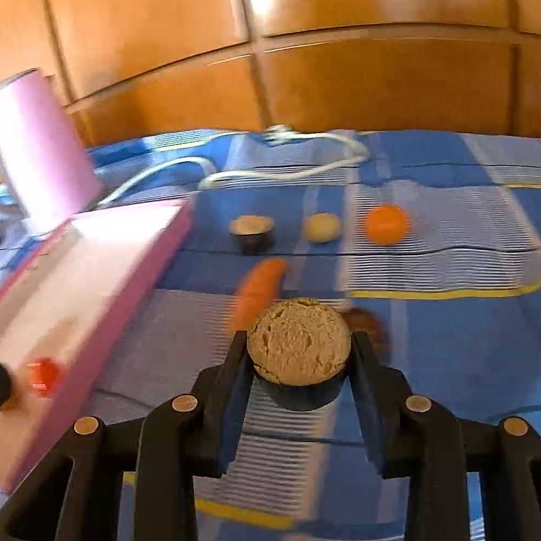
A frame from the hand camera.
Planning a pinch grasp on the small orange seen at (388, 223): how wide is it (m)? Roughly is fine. approximately 0.04 m
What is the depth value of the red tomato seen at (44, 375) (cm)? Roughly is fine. approximately 17 cm
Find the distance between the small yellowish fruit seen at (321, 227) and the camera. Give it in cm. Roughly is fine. approximately 28 cm
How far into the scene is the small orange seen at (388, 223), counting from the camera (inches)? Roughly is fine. approximately 10 in
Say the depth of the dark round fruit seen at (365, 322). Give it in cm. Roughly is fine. approximately 19 cm
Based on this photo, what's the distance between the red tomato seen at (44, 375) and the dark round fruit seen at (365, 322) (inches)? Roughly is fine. approximately 9 in
